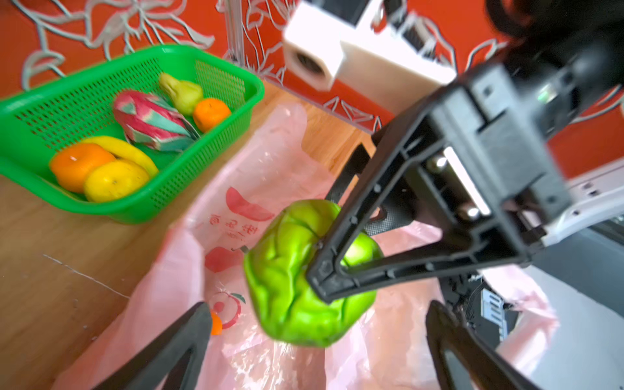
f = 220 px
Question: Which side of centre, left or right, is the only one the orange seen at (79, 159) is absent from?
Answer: right

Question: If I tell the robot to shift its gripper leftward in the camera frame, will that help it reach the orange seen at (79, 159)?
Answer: yes

